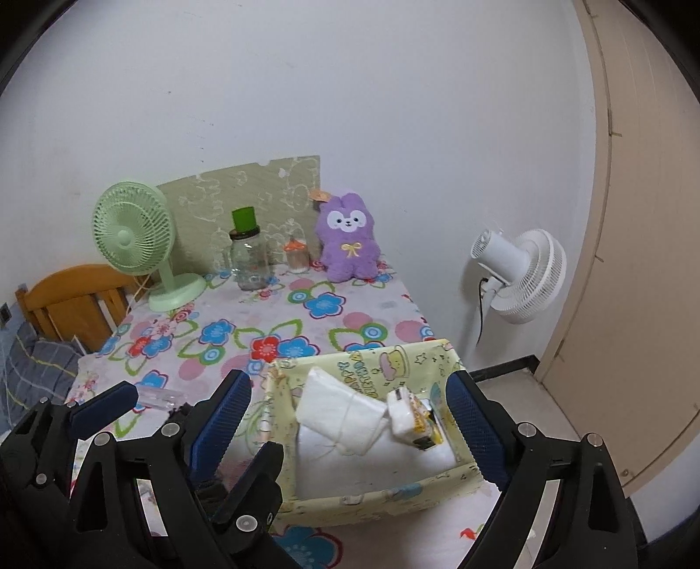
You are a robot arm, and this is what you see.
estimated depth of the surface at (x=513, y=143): 0.61 m.
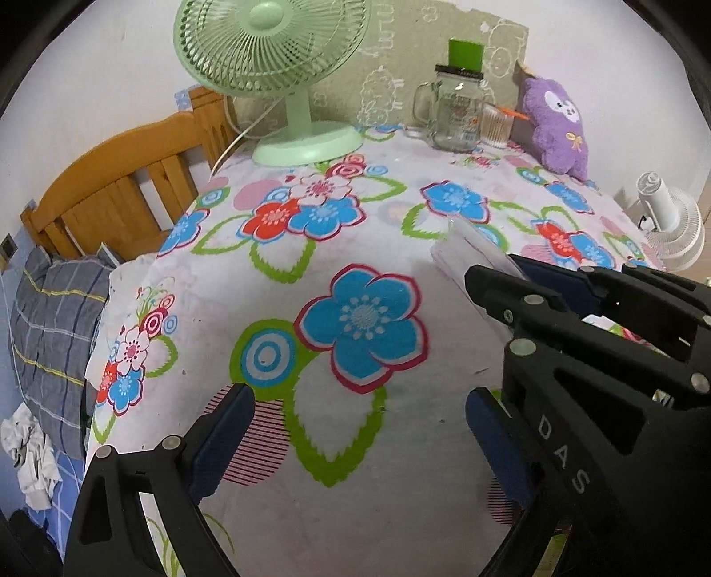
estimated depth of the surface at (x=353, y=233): 0.23 m.
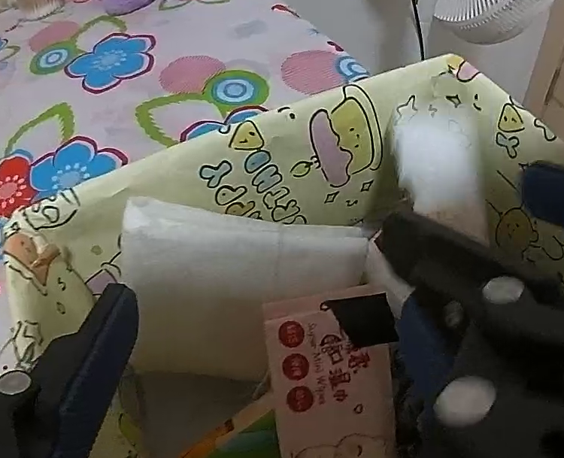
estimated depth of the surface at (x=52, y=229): 0.14 m.
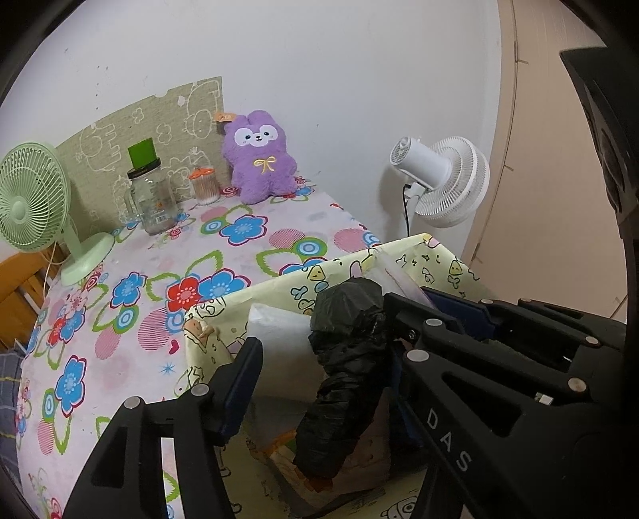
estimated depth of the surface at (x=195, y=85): 0.35 m.
